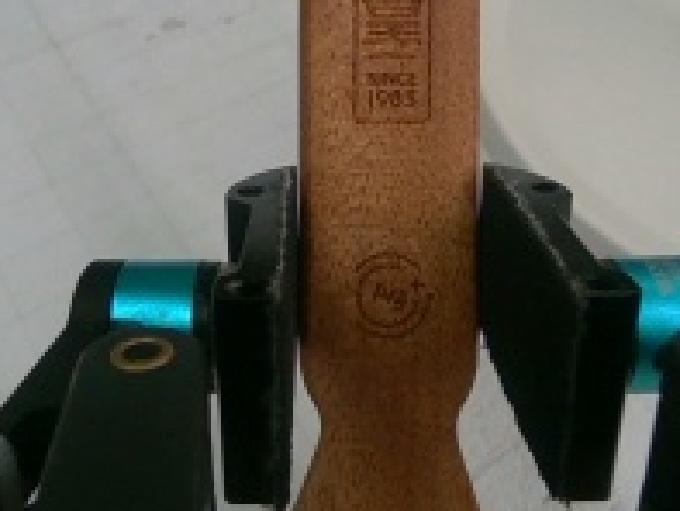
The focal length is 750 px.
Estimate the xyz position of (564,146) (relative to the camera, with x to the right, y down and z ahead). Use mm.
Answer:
(67, -33, 224)

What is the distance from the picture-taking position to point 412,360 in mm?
92

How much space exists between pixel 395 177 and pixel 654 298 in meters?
0.03

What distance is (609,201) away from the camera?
0.21 m

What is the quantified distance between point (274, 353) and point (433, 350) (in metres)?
0.03

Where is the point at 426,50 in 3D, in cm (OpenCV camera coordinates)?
(1.1, -2.6, 9.3)

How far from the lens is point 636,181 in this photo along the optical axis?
0.716 ft

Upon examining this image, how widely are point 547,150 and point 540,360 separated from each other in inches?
6.12

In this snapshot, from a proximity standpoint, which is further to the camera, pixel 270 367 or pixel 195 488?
pixel 270 367

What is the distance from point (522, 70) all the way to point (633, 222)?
6.4 cm

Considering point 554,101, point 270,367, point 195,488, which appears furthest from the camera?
point 554,101

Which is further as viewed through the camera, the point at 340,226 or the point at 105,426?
the point at 340,226

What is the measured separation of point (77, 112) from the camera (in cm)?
24.0

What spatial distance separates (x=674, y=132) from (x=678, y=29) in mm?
51

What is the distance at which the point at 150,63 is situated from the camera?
0.25 m

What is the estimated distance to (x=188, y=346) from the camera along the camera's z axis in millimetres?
70

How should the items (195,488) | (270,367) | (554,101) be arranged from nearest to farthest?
(195,488) < (270,367) < (554,101)

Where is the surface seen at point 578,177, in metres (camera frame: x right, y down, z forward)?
(0.068, -0.023, 0.218)

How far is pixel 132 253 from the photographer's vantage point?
0.694 feet

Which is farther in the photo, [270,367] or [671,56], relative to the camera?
[671,56]

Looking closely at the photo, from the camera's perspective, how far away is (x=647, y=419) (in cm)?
19.0

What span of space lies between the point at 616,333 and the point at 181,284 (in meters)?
0.04

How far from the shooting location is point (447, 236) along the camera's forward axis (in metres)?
0.09
